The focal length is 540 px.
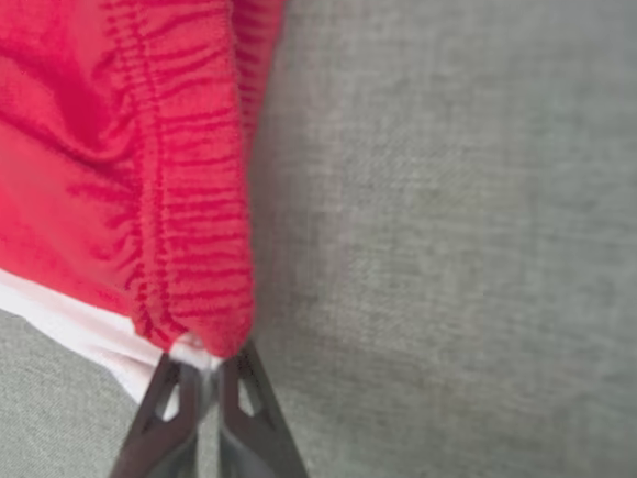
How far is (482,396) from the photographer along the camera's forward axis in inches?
3.63

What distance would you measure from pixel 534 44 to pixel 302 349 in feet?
0.203

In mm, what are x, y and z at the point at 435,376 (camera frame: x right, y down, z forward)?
(19, 23, 96)

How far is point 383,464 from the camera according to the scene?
101mm

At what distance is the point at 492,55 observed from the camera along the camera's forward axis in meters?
0.090

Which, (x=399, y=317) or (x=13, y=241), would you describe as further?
(x=13, y=241)

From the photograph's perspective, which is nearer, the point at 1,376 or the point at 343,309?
the point at 343,309

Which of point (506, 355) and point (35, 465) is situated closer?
point (506, 355)

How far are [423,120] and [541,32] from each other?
19 millimetres

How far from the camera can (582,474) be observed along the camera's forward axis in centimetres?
8.7

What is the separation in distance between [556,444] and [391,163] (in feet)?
0.166

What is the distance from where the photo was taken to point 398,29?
92 millimetres

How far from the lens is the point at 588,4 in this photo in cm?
8.5

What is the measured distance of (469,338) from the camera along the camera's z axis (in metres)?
0.093

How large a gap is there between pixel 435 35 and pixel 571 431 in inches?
2.49

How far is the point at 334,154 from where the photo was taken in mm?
101

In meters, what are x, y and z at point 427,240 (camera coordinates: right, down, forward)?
(0.017, 0.000, 0.094)
